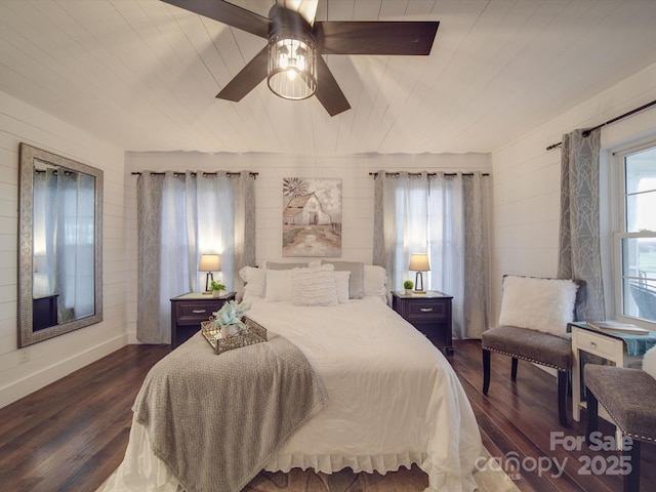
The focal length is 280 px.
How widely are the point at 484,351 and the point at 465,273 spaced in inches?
55.2

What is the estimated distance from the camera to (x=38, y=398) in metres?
2.36

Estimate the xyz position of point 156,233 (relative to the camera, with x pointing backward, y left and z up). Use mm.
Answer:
(-3596, 2183, 163)

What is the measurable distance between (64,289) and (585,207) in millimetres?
4820

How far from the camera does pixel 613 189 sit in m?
2.33

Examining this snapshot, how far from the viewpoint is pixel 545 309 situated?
237 cm

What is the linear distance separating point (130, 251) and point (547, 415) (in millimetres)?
4636

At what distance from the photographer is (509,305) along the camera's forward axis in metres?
2.61

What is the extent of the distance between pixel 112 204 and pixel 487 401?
446 cm

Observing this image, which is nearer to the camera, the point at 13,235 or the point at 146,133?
the point at 13,235

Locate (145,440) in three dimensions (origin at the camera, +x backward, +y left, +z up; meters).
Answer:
(-1.43, 0.92, -0.98)

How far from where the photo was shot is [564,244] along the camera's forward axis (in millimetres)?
2512

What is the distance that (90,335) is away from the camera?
311cm

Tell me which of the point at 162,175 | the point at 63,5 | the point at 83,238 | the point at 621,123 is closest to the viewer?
the point at 63,5

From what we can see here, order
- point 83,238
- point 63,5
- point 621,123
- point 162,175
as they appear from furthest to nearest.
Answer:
point 162,175 → point 83,238 → point 621,123 → point 63,5

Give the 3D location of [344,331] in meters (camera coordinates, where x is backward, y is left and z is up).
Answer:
(-1.94, -0.12, -0.59)

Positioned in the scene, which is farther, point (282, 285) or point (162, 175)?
point (162, 175)

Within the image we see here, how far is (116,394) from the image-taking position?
2.43 m

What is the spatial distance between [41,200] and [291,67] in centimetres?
279

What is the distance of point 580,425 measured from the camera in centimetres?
199

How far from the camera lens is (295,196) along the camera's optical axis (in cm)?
371

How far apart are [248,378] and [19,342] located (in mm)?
2393

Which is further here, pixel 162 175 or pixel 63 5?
pixel 162 175
